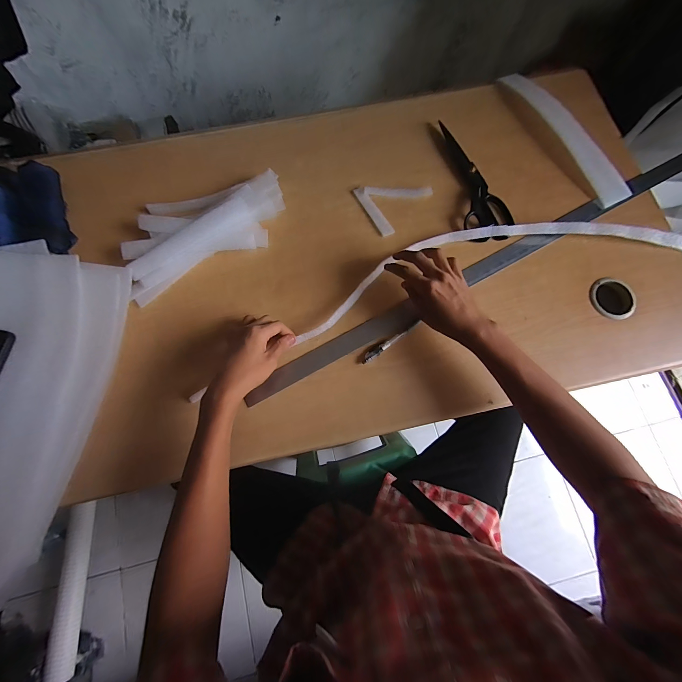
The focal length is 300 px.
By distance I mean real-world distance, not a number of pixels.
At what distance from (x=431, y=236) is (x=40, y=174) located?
2.055 feet

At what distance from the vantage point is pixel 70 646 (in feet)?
2.905

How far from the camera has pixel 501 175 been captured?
1.670 feet

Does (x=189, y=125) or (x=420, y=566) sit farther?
(x=189, y=125)

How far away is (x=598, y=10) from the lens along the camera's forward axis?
881 mm

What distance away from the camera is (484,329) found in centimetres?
37.5

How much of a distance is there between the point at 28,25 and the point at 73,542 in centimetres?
146.9

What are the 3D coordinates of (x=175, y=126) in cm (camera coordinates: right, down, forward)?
(-58.7, -75.8, 105.5)

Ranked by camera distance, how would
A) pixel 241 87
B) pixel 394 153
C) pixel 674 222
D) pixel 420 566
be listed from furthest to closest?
1. pixel 241 87
2. pixel 674 222
3. pixel 394 153
4. pixel 420 566

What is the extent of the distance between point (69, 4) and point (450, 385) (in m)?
1.266

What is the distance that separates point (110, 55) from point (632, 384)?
6.941 ft

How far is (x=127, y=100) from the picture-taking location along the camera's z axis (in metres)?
0.962

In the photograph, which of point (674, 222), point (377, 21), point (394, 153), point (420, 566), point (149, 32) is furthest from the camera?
point (377, 21)

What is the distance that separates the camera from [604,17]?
886 millimetres

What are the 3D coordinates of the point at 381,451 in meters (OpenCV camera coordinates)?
(0.090, 0.248, 0.668)

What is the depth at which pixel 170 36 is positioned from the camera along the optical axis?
0.836 m

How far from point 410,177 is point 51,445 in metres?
0.650

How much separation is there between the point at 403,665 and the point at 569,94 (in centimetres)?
88.1

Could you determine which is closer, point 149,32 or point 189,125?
point 149,32

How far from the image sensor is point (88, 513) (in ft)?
3.301

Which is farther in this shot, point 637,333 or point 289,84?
point 289,84

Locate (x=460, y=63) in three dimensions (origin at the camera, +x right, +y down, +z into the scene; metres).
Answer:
(0.427, -0.990, 1.064)

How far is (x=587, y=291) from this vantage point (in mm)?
469
